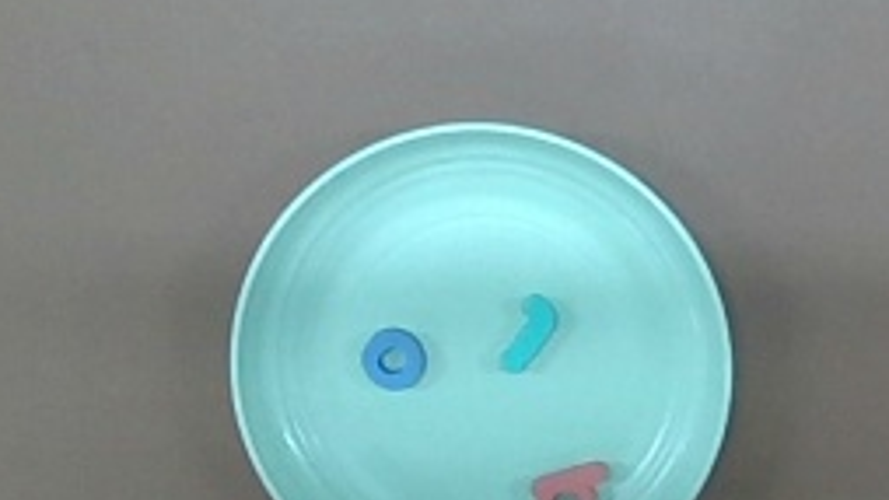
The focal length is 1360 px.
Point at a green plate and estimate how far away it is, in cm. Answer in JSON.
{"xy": [397, 456], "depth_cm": 56.4}
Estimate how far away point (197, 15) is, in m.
0.538
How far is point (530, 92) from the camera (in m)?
0.540
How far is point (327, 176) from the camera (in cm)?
52.2
